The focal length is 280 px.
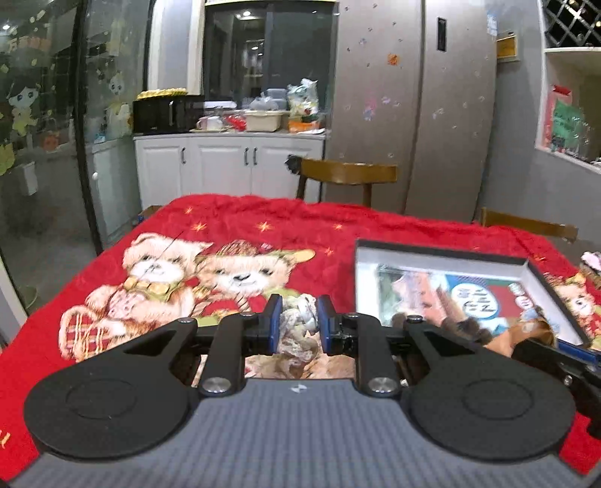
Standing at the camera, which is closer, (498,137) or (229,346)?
(229,346)

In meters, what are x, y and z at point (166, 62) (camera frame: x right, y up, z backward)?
(-1.108, 1.427, -1.794)

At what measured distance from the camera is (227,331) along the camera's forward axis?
8.7 cm

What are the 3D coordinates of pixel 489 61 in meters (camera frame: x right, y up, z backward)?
(1.041, 0.964, -1.064)

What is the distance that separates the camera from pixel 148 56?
1.706 meters

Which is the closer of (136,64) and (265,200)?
(265,200)

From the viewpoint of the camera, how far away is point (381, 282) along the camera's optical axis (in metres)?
0.361

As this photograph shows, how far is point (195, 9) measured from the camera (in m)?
1.584

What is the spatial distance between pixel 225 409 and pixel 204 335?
0.145ft

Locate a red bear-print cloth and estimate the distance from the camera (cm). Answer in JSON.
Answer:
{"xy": [233, 225], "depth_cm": 50.0}

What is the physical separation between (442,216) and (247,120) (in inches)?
53.84

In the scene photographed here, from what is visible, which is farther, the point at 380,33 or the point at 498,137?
the point at 498,137

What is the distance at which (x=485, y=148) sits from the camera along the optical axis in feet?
4.225

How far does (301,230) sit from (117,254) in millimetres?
321

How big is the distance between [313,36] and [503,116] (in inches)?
57.86

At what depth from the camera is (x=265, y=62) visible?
1.878 m

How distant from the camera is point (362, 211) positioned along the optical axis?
57.5 cm

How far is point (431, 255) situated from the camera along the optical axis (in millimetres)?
393
